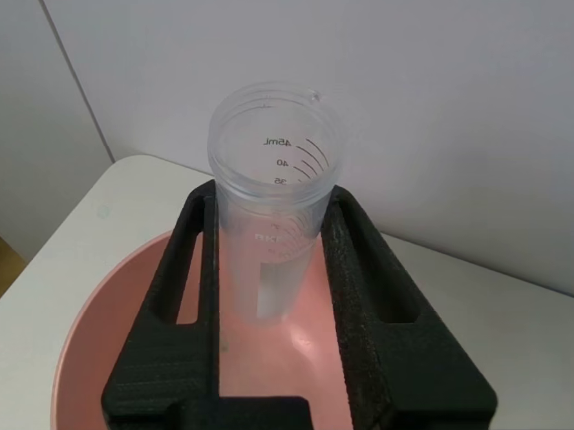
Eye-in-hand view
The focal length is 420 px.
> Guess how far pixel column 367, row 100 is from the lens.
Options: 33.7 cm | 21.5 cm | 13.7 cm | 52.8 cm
21.5 cm
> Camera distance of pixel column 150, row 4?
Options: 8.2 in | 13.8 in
8.2 in
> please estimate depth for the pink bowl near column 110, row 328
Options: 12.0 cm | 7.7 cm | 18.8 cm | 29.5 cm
18.8 cm
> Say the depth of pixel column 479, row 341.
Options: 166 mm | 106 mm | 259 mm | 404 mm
259 mm
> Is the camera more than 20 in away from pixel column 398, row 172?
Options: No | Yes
No
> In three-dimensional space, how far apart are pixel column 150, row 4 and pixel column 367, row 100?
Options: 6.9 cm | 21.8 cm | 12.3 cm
12.3 cm
